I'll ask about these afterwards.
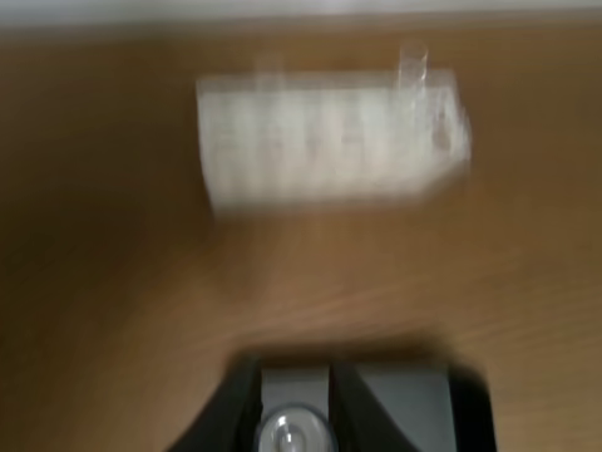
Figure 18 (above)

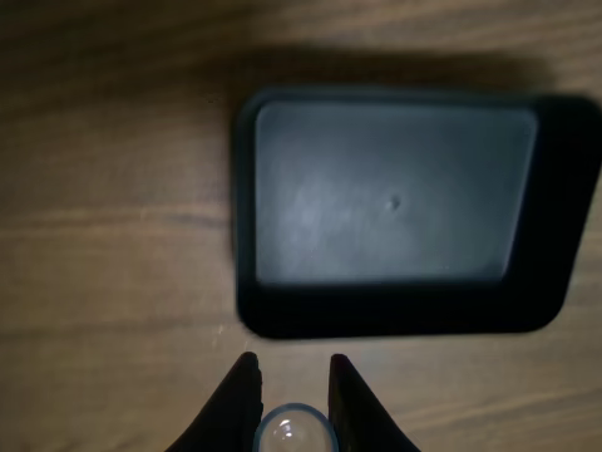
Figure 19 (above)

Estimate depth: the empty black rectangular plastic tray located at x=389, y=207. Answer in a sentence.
It's about 24.4 centimetres away.
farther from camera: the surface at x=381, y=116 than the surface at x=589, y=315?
No.
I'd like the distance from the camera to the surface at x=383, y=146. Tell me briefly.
Roughly 23.1 centimetres.
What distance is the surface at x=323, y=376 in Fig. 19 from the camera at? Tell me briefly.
Around 28.0 centimetres.
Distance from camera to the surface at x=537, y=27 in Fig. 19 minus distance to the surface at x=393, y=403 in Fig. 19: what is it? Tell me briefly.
Close to -7.2 centimetres.
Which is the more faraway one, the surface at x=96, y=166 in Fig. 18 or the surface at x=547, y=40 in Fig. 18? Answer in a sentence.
The more distant is the surface at x=547, y=40 in Fig. 18.
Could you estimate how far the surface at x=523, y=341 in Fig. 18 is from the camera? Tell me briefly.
Estimated at 34.5 centimetres.
